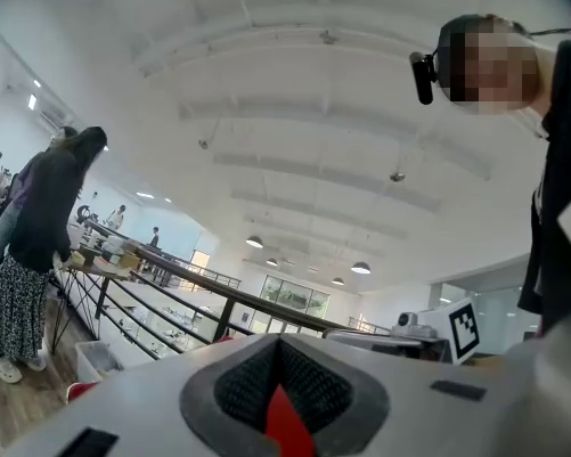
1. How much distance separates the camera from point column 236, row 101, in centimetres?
roughly 257.4 centimetres
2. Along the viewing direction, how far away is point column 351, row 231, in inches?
roughly 186.7 inches
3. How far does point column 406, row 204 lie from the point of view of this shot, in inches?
roughly 129.1 inches
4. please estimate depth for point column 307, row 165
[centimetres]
roughly 362.0 centimetres
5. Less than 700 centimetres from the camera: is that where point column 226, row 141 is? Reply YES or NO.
YES
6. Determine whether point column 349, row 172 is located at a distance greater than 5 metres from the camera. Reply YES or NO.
NO
